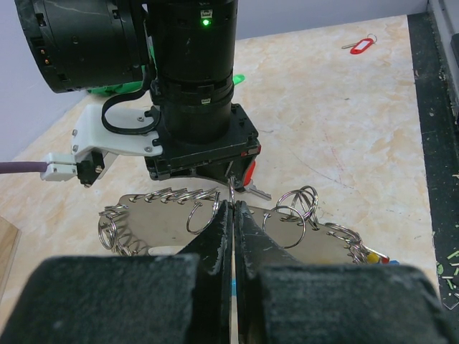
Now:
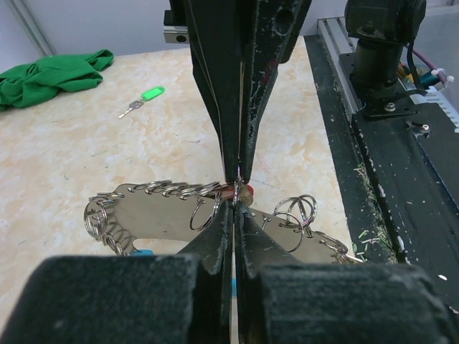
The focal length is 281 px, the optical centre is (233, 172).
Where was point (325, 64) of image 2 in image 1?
[432, 48]
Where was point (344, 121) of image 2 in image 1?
[448, 116]
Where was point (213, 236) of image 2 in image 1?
on the gripper
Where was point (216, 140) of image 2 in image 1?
[290, 131]
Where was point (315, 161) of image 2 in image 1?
[402, 162]
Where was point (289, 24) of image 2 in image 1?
moved
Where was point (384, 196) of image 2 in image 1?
out of view
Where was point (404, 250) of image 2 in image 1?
out of view
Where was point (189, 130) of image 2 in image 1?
[264, 120]
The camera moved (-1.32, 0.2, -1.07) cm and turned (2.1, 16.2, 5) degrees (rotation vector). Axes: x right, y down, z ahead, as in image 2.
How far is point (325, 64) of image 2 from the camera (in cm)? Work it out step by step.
Match in image 1: (432, 48)
Lens distortion: small
With the camera's turn undone = (432, 48) rotated by (-2.1, -16.2, -5) degrees = (320, 64)
Shift in x = 320 - 325 = -5 px, too small to triangulate
Estimated depth: about 54.4 cm
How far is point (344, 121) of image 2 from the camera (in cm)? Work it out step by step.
Match in image 1: (448, 116)
Lens distortion: small
With the camera's turn undone = (448, 116) rotated by (-2.1, -16.2, -5) degrees = (337, 121)
Shift in x = 337 - 344 = -7 px, too small to triangulate
Estimated depth: about 41.7 cm
